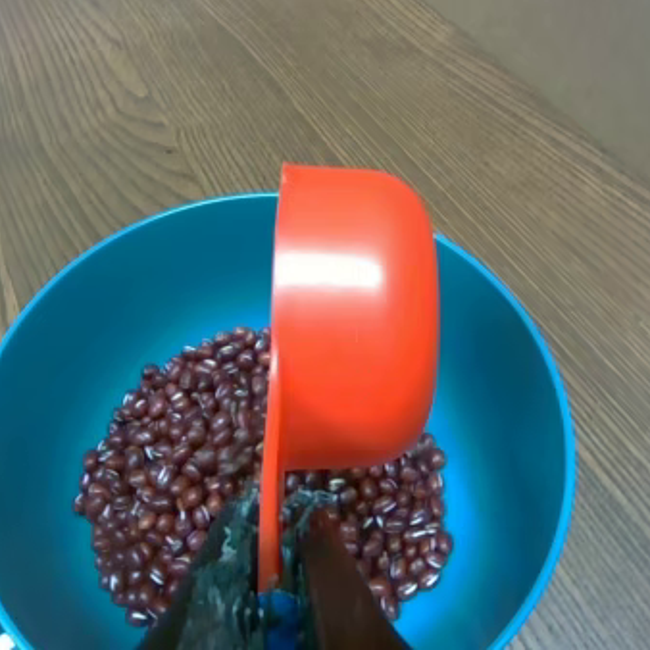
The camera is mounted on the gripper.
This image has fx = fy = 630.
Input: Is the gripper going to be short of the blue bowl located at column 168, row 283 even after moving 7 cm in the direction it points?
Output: Yes.
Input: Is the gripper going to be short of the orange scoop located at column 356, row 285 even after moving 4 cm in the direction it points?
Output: No.
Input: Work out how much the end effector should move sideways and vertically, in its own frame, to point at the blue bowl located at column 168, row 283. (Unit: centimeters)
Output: 4.7 cm to the left and 2.1 cm down.
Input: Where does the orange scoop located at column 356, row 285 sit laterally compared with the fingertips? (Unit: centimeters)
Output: 1.1 cm to the right.
